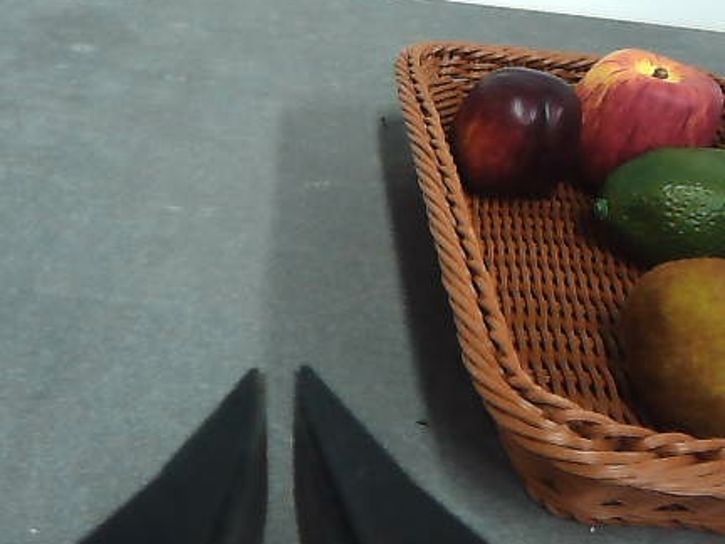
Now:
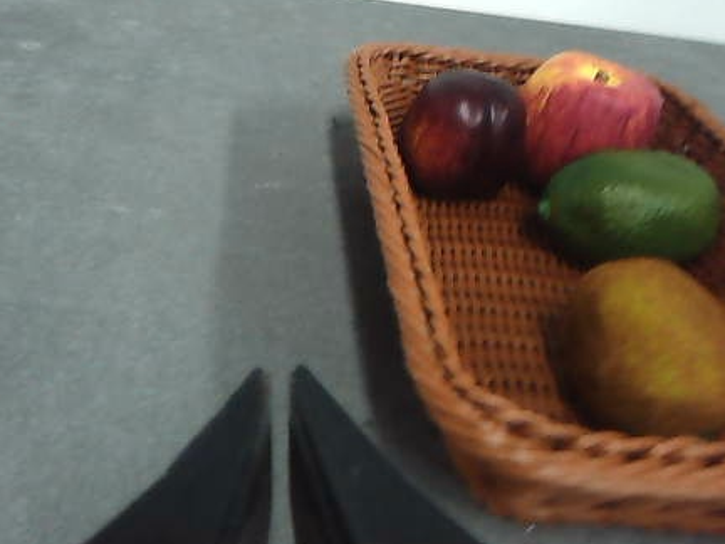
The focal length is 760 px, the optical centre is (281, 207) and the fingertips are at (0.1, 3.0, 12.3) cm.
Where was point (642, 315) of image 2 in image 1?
[707, 314]
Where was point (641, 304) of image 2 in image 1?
[706, 303]
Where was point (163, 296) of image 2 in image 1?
[216, 293]
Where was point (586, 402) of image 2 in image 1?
[651, 402]
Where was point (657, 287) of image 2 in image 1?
[722, 287]
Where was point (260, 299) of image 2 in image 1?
[312, 297]
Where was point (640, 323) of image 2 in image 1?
[705, 322]
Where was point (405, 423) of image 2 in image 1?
[462, 422]
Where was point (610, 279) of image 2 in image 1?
[672, 278]
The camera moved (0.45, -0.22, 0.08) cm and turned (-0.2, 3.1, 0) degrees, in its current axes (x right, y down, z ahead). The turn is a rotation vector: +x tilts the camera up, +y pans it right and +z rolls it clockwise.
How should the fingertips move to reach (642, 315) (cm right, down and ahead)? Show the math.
Same point in image 1: (707, 314)
Lens distortion: small, but the shift is too small to rely on once the turn is undone
Estimated depth ≈ 26.3 cm
Right of the camera = (x − centre x) × depth / focal length = (642 − 281) × 26.3 / 760 = 12.5 cm
Down from the camera = (y − centre y) × depth / focal length = (315 − 207) × 26.3 / 760 = 3.7 cm
From the fingertips = (right, down, depth) − fingertips = (12.5, 3.7, 26.3) − (0.1, 3.0, 12.3) = (12.4, 0.7, 14.0) cm
If I closed now, would that point be between the fingertips? no
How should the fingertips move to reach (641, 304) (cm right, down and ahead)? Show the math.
Same point in image 1: (706, 303)
Lens distortion: small, but the shift is too small to rely on once the turn is undone
Estimated depth ≈ 26.7 cm
Right of the camera = (x − centre x) × depth / focal length = (641 − 281) × 26.7 / 760 = 12.6 cm
Down from the camera = (y − centre y) × depth / focal length = (304 − 207) × 26.7 / 760 = 3.4 cm
From the fingertips = (right, down, depth) − fingertips = (12.6, 3.4, 26.7) − (0.1, 3.0, 12.3) = (12.5, 0.4, 14.4) cm
If I closed now, would that point be between the fingertips? no
